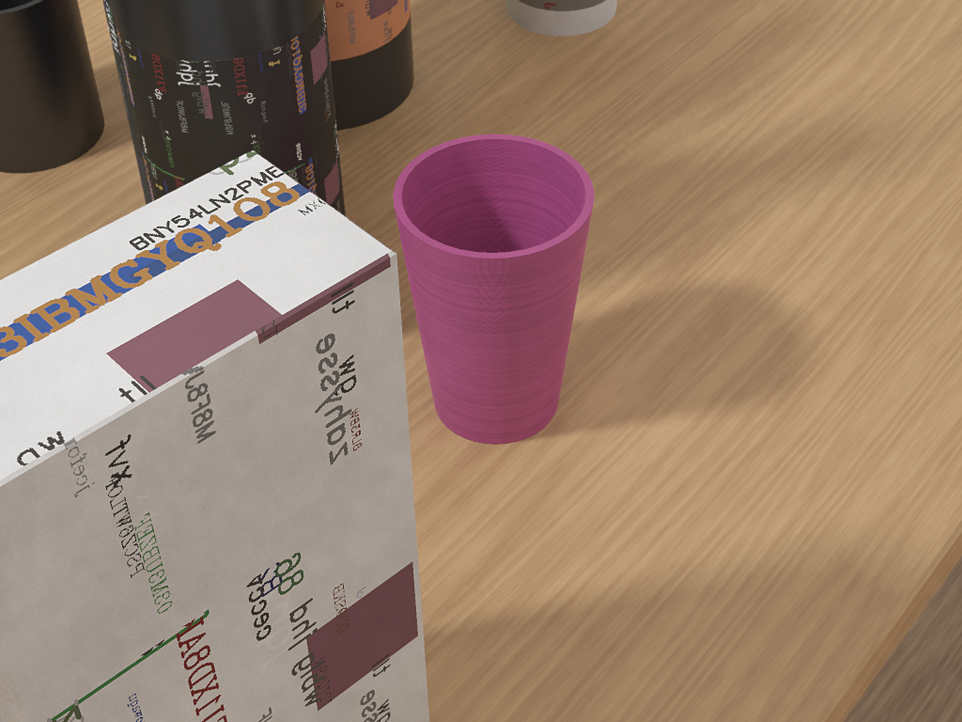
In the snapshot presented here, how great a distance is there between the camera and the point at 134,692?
1.222ft

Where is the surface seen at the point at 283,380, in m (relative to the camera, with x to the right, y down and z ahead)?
(-0.045, 0.004, 0.350)

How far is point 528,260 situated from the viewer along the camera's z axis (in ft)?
1.73

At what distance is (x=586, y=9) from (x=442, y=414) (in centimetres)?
29.4

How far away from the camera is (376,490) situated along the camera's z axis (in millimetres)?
400

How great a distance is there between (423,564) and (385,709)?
0.10m

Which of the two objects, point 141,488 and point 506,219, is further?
point 506,219

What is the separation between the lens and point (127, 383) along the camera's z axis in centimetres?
32.5

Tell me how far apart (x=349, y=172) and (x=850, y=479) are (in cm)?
28.4

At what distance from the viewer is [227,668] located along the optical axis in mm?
395

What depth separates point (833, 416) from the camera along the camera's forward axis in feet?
2.01

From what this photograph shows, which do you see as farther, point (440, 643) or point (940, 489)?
point (940, 489)

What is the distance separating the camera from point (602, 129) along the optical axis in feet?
2.47

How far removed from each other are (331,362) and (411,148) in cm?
39.9

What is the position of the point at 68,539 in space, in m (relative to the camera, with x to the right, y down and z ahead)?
(-0.088, 0.038, 0.328)

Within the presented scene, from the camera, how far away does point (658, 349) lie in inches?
25.23

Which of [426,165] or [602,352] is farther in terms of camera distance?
[602,352]

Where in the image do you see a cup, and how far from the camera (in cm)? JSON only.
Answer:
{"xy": [494, 299], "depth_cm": 53.9}
